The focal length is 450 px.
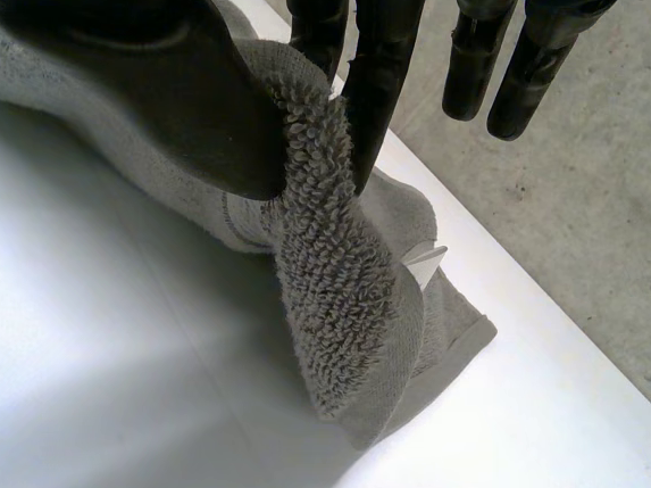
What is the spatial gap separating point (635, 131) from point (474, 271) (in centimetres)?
27.6

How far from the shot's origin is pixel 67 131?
26.9 cm

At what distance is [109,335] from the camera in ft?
0.636

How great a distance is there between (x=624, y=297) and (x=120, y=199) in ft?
1.967

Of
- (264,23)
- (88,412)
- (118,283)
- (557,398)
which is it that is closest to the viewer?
(88,412)

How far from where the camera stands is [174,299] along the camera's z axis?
227mm

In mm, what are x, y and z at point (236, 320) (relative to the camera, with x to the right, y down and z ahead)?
(-47, 41, 241)

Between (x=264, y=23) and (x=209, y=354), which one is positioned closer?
(x=209, y=354)

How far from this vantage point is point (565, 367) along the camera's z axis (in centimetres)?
46.3

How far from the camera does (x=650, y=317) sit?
0.554m

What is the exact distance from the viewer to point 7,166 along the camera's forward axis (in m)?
0.227

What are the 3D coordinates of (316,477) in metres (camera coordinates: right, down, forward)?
(-0.004, 0.105, 0.201)

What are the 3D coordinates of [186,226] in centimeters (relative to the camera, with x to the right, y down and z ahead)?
(-8.3, -1.0, 27.0)

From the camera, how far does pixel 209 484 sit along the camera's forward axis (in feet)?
0.567

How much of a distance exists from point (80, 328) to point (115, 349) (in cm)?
1.7

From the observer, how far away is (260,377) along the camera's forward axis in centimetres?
22.3

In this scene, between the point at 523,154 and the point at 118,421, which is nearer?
the point at 118,421

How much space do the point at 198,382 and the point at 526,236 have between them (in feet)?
1.833

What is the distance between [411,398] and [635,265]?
449 mm

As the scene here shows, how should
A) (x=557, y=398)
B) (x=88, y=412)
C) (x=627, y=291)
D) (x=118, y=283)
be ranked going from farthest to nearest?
(x=627, y=291)
(x=557, y=398)
(x=118, y=283)
(x=88, y=412)

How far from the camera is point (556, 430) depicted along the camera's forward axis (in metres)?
0.355

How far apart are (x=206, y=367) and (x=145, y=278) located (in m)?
0.056

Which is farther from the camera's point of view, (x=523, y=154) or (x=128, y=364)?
(x=523, y=154)
